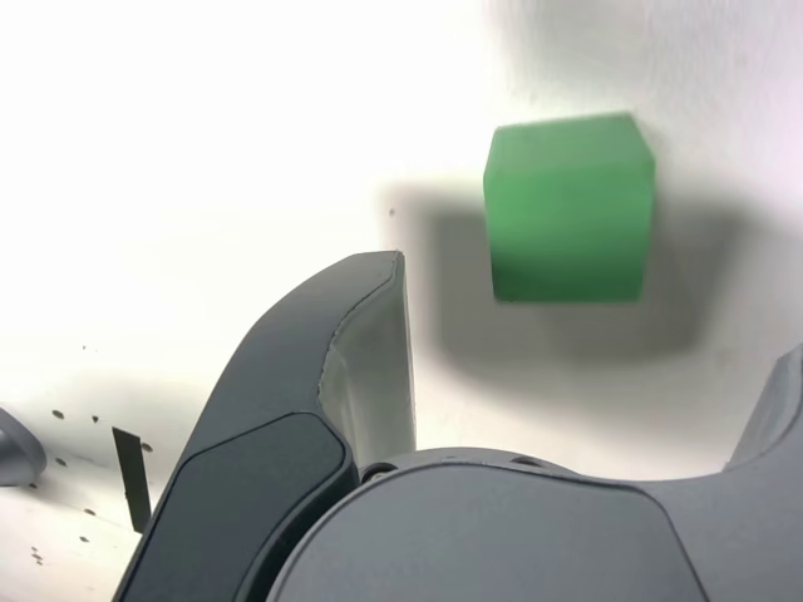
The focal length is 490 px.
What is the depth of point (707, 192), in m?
0.15
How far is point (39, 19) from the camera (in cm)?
17.1
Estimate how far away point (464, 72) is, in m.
0.15
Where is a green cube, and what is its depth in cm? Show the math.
Pixel: (571, 207)
Edge pixels: (486, 208), (654, 208)
Size in the image = 654 − 486 = 168 px
True size ≈ 3.9 cm
Depth = focal length × true size / size in the image = 490 × 3.9 / 168 = 11.4 cm
